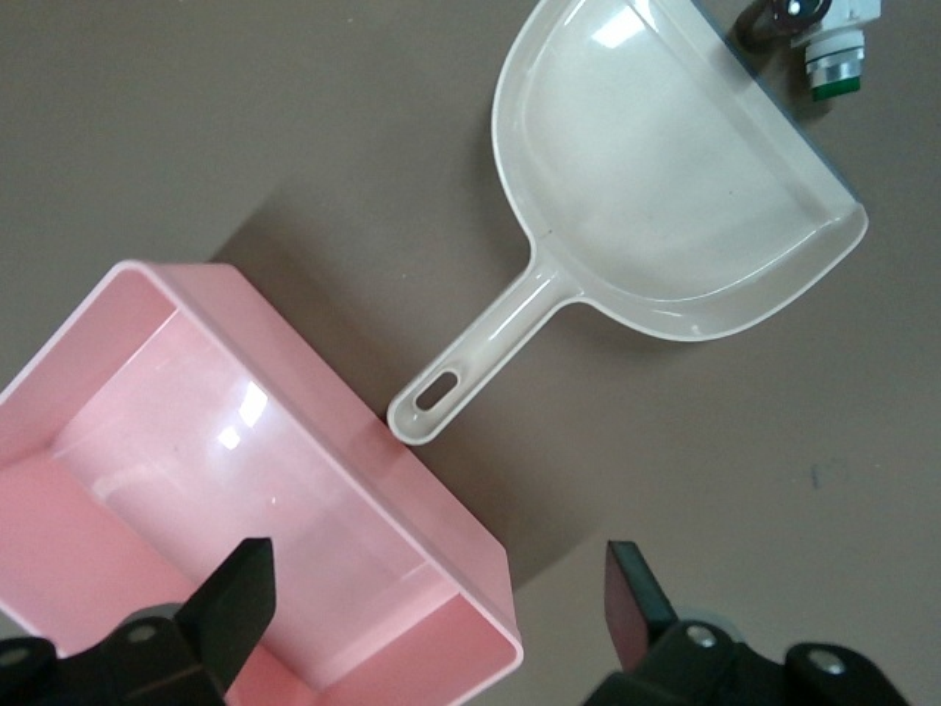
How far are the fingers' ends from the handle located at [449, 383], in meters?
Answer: The fingertips are 0.179 meters from the handle located at [449, 383].
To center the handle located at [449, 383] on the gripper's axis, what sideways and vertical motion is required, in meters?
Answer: In the gripper frame, pointing the fingers straight at the handle located at [449, 383] calls for a shift of 0.005 meters to the left and 0.033 meters up.
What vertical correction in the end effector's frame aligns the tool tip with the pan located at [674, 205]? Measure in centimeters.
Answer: In the tool frame, the vertical correction needed to align with the pan located at [674, 205] is 14.2 centimeters up.
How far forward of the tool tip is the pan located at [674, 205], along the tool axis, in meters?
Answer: 0.211 meters in the pointing direction.
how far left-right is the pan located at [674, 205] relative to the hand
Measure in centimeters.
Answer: My estimate is 13.7 centimeters to the right.
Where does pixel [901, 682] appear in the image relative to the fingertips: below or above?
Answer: Pixel [901, 682] appears below the fingertips in the image.
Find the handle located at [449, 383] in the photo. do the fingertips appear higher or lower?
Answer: In the photo, the fingertips appear lower than the handle located at [449, 383].
